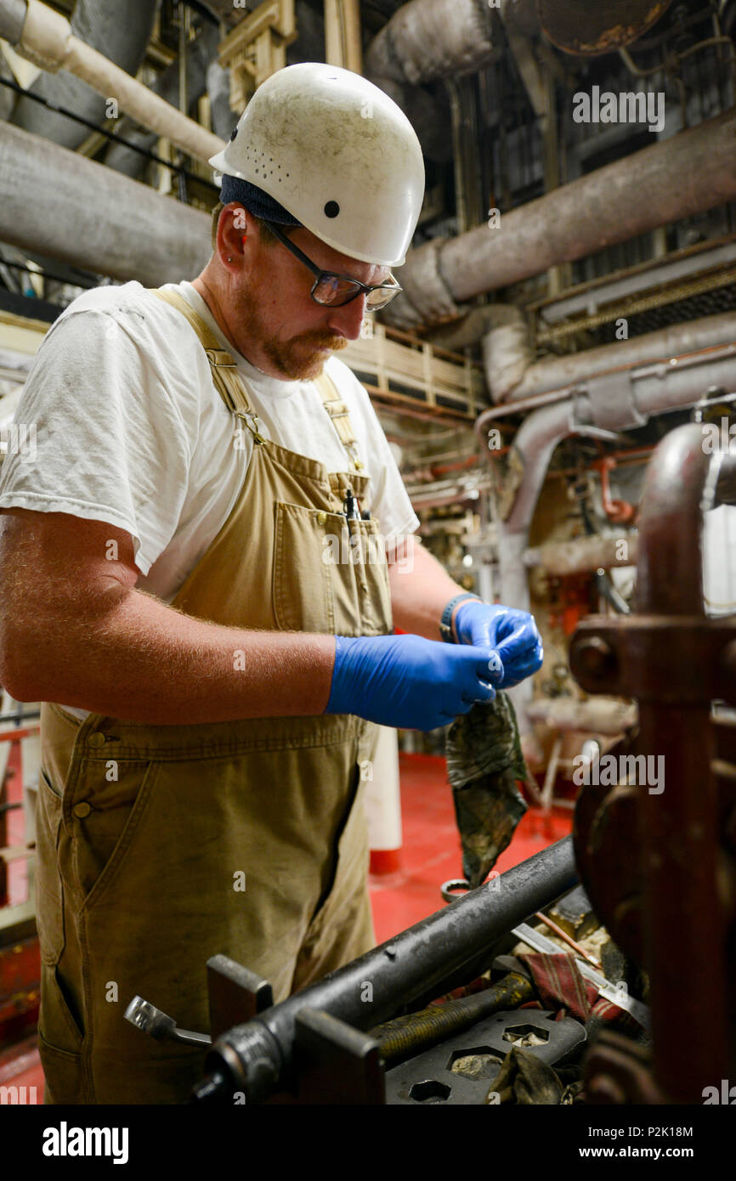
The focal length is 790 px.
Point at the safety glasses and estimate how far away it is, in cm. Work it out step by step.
Position in the image: (339, 284)
Edges: (266, 223), (385, 305)
Apparent span = √((385 − 266)² + (305 − 223)²) = 145 px
Real span ≈ 17.8 cm
Distance = focal length × real span ÷ apparent span = 790 × 17.8 ÷ 145 = 97.0 cm
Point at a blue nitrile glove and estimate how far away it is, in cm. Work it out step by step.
Position in the image: (408, 680)
Edges: (332, 678), (497, 680)
Apparent span = √((497 − 332)² + (680 − 678)²) = 165 px
Real span ≈ 19.3 cm
Distance = focal length × real span ÷ apparent span = 790 × 19.3 ÷ 165 = 92.4 cm
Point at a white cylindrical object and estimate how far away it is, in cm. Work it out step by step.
Position in the image: (384, 802)
Edges: (383, 872), (384, 726)
Apparent span = √((384 − 383)² + (872 − 726)²) = 146 px
Real span ≈ 50.9 cm
Distance = focal length × real span ÷ apparent span = 790 × 50.9 ÷ 146 = 275.4 cm
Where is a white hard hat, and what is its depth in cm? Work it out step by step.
Position in the image: (332, 158)
Edges: (257, 90), (412, 232)
Apparent span = √((412 − 257)² + (232 − 90)²) = 210 px
Real span ≈ 24.7 cm
Distance = focal length × real span ÷ apparent span = 790 × 24.7 ÷ 210 = 92.9 cm
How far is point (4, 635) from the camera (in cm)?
75.6
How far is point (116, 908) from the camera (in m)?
0.865
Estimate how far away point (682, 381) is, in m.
2.652
